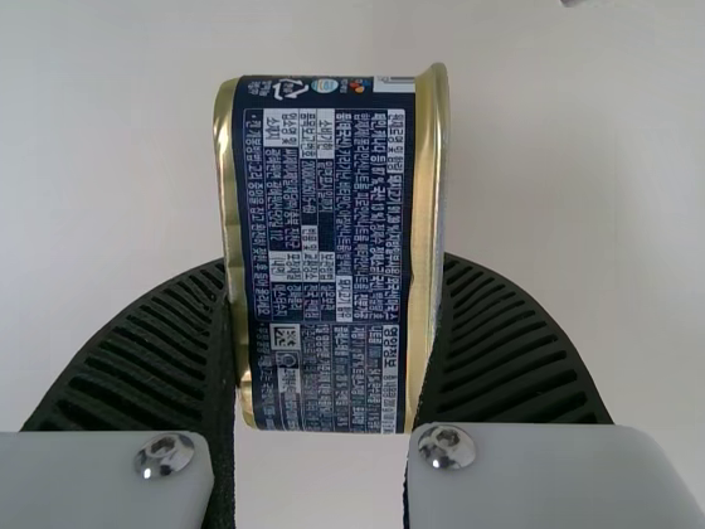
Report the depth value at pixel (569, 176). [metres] The depth is 0.223m.
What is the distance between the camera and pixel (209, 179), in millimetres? It's 231mm away.
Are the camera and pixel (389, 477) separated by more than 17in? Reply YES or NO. NO.
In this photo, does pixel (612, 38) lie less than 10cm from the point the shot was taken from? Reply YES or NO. NO.
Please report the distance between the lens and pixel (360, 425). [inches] 4.5in or so.
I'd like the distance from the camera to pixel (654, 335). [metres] Maybe 0.234m.
